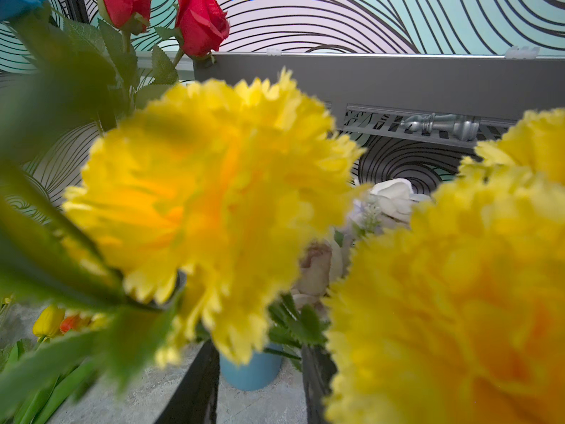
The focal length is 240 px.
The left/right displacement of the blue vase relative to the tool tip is 0.9 centimeters left.
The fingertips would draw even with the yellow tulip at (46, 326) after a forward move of 18.8 centimeters.
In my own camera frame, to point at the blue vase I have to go down.
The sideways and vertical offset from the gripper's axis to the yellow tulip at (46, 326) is 32.0 centimeters left and 21.9 centimeters down.
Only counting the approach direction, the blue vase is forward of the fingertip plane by 14.3 centimeters.
